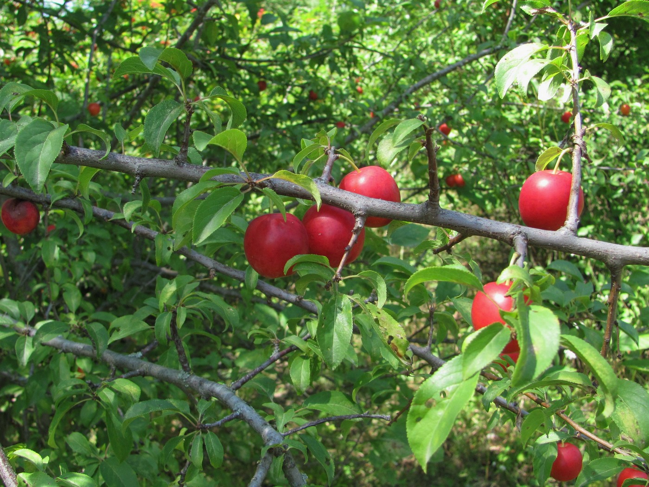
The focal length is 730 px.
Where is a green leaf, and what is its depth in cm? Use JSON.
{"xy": [437, 408], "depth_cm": 24.8}
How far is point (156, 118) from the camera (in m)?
0.329
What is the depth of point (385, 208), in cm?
32.1
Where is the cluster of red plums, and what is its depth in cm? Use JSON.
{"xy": [316, 227], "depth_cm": 35.3}
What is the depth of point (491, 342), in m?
0.250
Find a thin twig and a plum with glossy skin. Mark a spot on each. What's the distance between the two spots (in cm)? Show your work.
Thin twig: pixel (335, 419), depth ≈ 37.4 cm
Plum with glossy skin: pixel (547, 199), depth ≈ 35.0 cm
Offset across the image ≈ 15.0 cm
Depth offset = 37.4 − 35.0 = 2.4 cm
Straight-line distance = √(offset across the image² + depth offset²) = √(15.0² + 2.4²) = 15.2 cm
